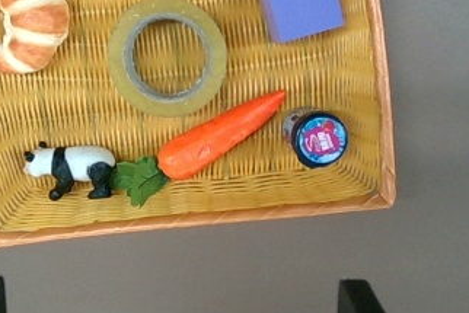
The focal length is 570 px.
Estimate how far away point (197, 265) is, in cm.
59.2
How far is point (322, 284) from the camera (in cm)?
59.6
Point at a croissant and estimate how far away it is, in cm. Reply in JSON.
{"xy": [35, 12], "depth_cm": 51.6}
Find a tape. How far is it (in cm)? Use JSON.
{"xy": [152, 101], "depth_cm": 52.8}
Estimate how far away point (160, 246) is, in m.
0.59
